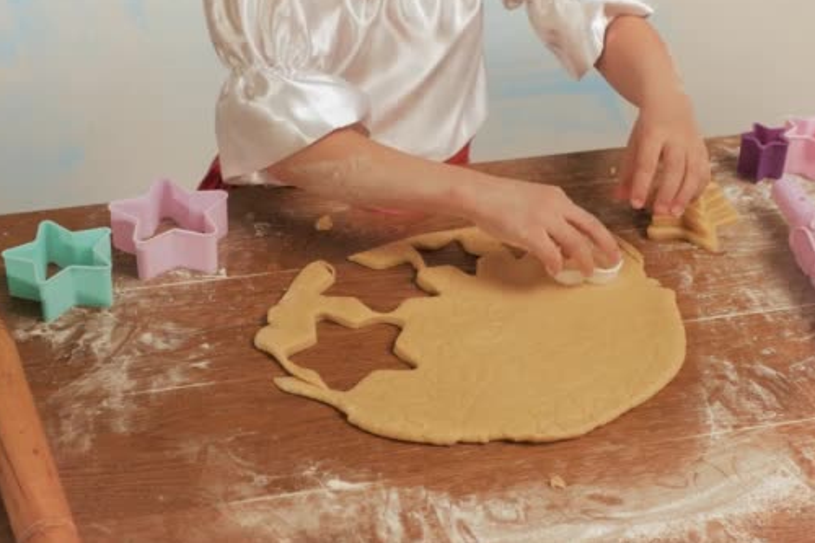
the dough scrap at pixel (489, 346) length estimate: 0.29 m
the pink star cookie cutter at pixel (176, 240) grasp width: 0.08 m
the teal star cookie cutter at pixel (70, 274) breadth: 0.07 m
line length the teal star cookie cutter at pixel (70, 274) to the dough scrap at pixel (489, 346): 0.29 m
the pink star cookie cutter at pixel (176, 240) depth value: 1.28 m
